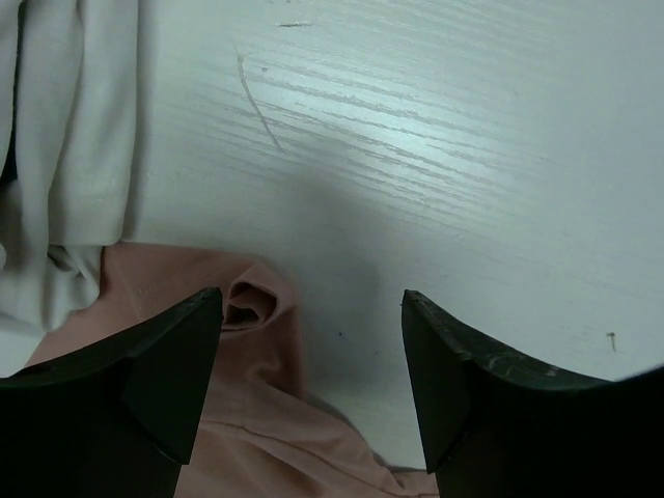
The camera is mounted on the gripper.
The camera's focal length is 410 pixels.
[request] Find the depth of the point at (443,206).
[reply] 17.1cm
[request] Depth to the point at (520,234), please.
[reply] 17.4cm
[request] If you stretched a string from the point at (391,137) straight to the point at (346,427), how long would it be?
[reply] 13.5cm
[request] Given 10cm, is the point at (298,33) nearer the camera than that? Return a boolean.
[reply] False
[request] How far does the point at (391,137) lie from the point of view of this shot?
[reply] 16.5cm
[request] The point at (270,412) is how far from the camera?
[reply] 18.9cm
